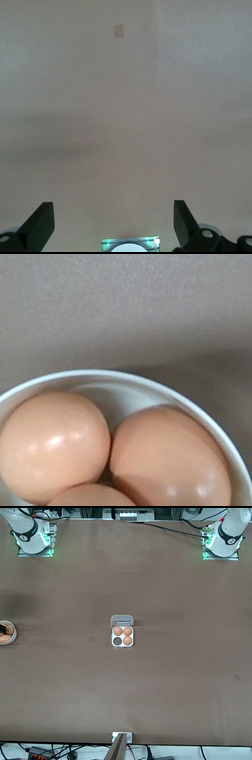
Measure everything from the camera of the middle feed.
**Question:** Does the camera see point (1, 312) from a shorter distance than point (16, 434)?
**Answer:** nope

**Question:** Depth to point (36, 383), please. (Unit: inches) Roughly is fine. Tell me briefly.
**Answer:** Somewhere near 7 inches.

**Question:** closer to camera: point (36, 476) or point (65, 340)? Tell me briefly.
**Answer:** Point (36, 476) is closer to the camera.

**Question:** What distance separates point (145, 433) from the camera? (Unit: inches) Roughly is fine. Tell me briefly.
**Answer:** 7 inches from the camera.

**Question:** i need the depth for point (203, 303)
(Unit: inches) Roughly is fine. Tell me briefly.
**Answer:** The depth is 8 inches.

**Question:** How much distance lies between point (145, 433) and point (1, 312), point to point? (Unit: inches) Roughly is fine. Tell me briefly.
**Answer:** The distance is about 3 inches.

**Question:** What's the spatial distance between point (65, 340) and point (16, 434)? (Unit: inches) Roughly is fine. Tell me briefly.
**Answer:** I get 2 inches.

